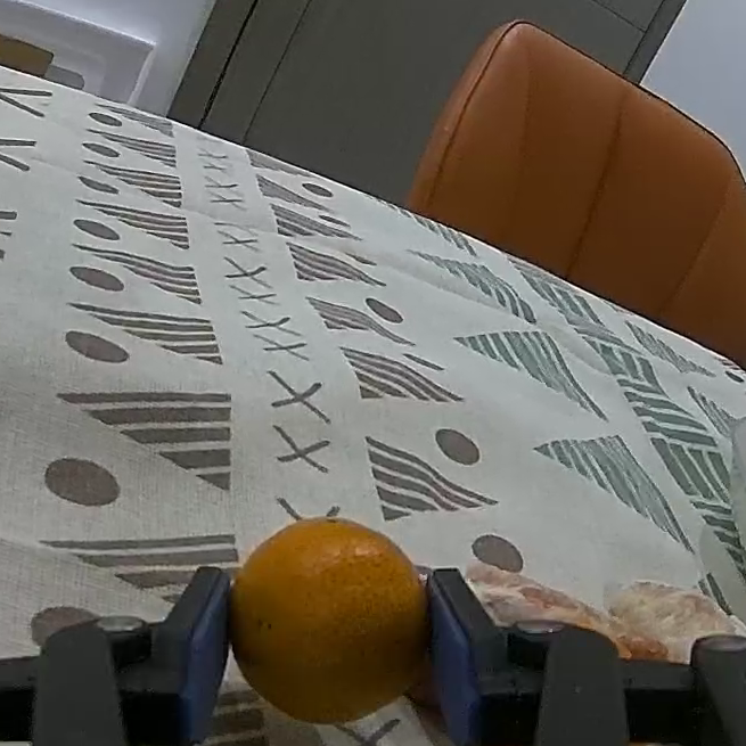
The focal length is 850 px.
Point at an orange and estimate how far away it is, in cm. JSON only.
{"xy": [325, 615], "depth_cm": 13.1}
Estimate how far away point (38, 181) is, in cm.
32.4
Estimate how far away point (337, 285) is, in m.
0.367
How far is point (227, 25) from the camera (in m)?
1.551
